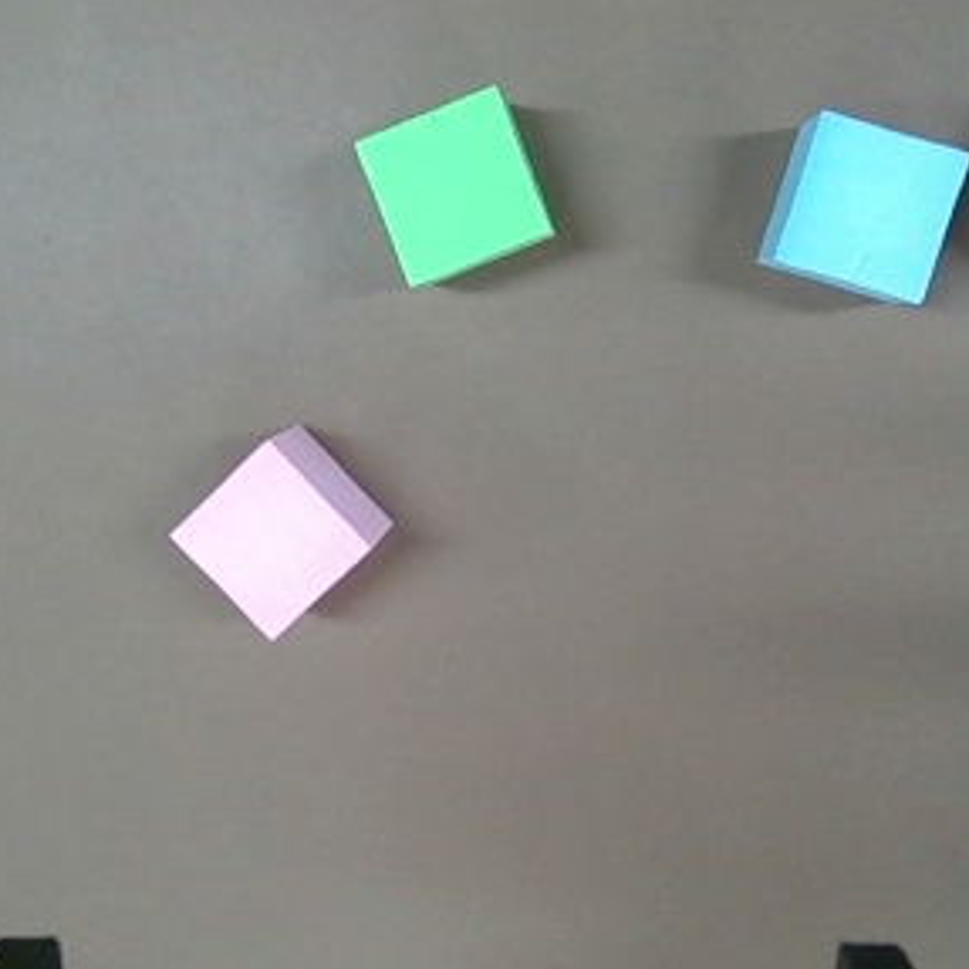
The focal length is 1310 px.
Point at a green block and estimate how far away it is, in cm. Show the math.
Pixel: (447, 173)
Opposite edges: (426, 112), (484, 263)
Apparent size = sqrt((484 - 426)^2 + (263 - 112)^2) = 162 px
Physical size ≈ 6.2 cm
Distance = focal length * physical size / apparent size = 1310 * 6.2 / 162 = 50.1 cm
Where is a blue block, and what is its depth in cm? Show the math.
Pixel: (869, 197)
Opposite edges: (783, 180), (943, 234)
Apparent size = sqrt((943 - 783)^2 + (234 - 180)^2) = 169 px
Physical size ≈ 6.5 cm
Distance = focal length * physical size / apparent size = 1310 * 6.5 / 169 = 50.4 cm
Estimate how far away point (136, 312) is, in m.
0.586
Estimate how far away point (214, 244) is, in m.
0.578
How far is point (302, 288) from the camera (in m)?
0.580
